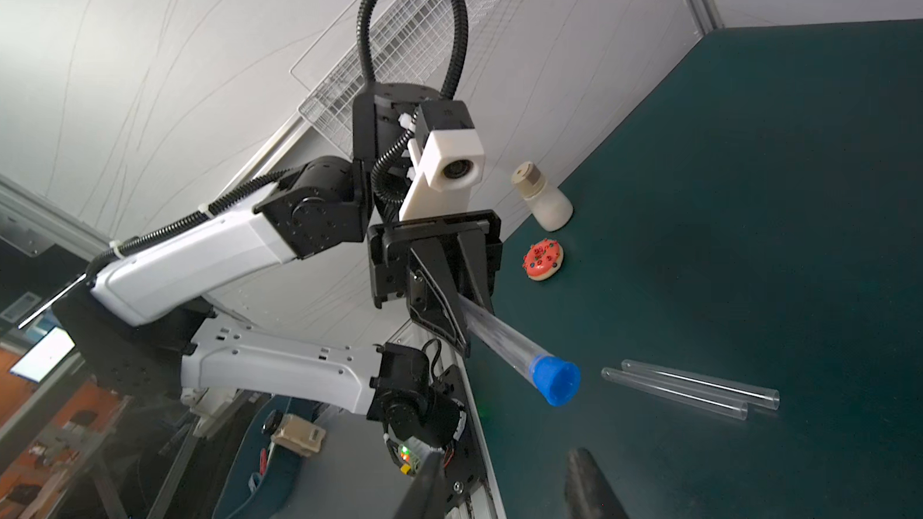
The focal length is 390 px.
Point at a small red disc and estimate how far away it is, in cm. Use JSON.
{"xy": [542, 261], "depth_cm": 63.1}
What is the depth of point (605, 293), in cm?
53.3
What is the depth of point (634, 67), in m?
0.747
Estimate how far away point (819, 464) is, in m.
0.294
